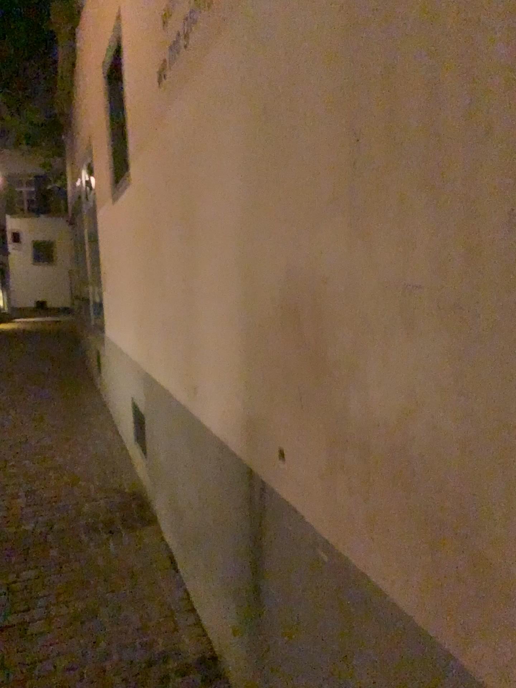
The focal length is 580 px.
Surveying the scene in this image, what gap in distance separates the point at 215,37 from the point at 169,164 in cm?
81

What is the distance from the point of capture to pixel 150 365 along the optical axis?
3553 mm

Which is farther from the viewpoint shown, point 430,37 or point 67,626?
point 67,626

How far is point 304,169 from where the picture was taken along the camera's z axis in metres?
1.23

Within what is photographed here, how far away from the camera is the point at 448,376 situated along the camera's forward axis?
0.81 metres

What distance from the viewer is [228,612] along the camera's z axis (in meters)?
2.10

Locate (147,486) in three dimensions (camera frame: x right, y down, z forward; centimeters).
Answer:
(-76, 104, 399)

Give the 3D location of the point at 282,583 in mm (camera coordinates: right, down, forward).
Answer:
(67, 655, 1529)

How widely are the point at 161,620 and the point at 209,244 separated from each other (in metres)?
1.64

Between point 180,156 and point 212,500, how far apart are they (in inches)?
55.3

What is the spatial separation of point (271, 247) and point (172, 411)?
61.5 inches

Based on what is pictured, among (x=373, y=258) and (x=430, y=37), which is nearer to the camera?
(x=430, y=37)

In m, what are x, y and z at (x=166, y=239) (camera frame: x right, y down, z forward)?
(-0.43, -0.47, 2.77)

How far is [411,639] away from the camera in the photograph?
0.95 metres

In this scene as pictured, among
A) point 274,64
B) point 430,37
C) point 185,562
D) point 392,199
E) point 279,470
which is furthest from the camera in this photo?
point 185,562

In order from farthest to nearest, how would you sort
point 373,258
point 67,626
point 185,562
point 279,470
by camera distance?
1. point 185,562
2. point 67,626
3. point 279,470
4. point 373,258

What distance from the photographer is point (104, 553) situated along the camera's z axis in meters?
3.12

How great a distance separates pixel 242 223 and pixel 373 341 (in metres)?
0.79

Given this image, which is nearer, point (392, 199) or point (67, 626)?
point (392, 199)

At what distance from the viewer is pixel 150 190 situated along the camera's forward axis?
3160mm

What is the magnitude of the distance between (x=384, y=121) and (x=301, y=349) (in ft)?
1.80

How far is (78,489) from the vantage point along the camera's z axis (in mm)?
4078

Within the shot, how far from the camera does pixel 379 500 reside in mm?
1023
